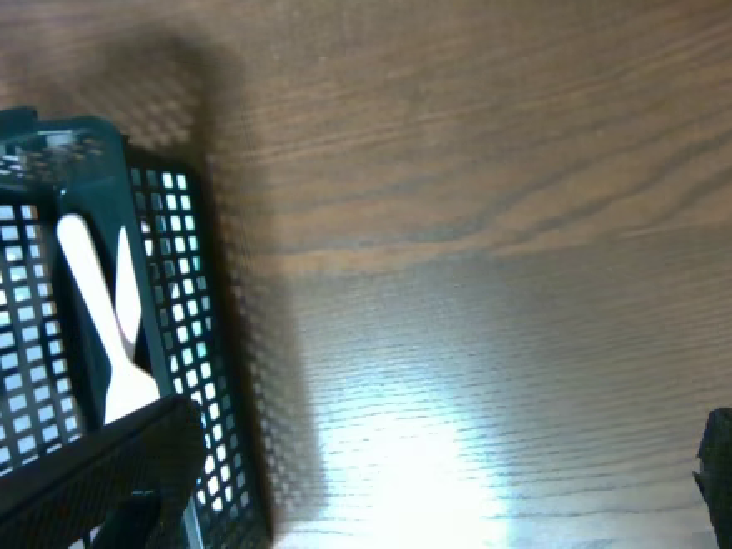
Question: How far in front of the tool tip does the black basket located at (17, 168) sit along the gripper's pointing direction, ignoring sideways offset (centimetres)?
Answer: 21 centimetres

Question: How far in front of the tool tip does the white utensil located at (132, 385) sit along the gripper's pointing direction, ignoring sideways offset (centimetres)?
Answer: 20 centimetres

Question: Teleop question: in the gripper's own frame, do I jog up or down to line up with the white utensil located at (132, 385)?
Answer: down

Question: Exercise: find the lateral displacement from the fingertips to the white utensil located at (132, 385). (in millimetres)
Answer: left 199 millimetres

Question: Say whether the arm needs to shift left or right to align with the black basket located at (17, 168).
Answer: left

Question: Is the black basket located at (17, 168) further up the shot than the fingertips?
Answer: yes

